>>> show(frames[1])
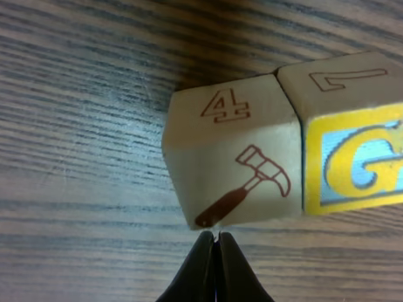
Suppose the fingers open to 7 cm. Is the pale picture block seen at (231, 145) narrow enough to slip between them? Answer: Yep
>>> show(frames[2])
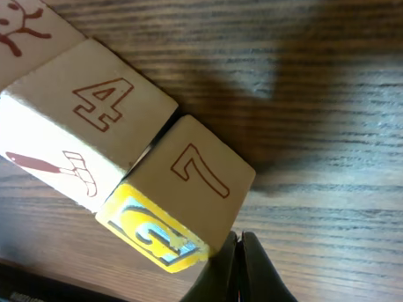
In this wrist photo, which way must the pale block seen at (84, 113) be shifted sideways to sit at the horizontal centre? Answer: right
